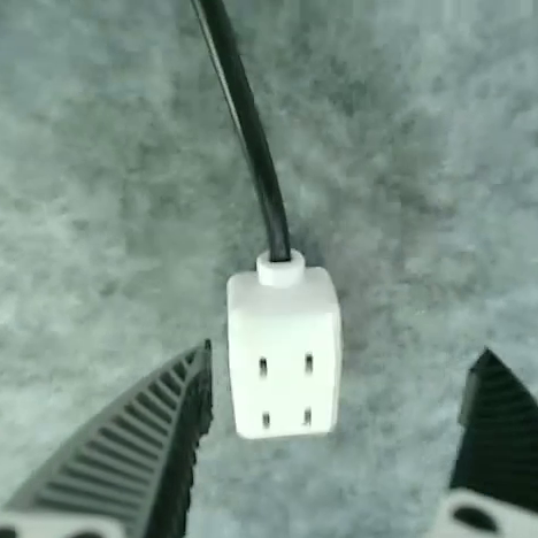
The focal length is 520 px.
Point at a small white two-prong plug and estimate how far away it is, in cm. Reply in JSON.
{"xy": [268, 376], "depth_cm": 13.0}
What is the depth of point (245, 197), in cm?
13.8
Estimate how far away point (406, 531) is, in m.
0.210
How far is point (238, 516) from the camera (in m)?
0.200
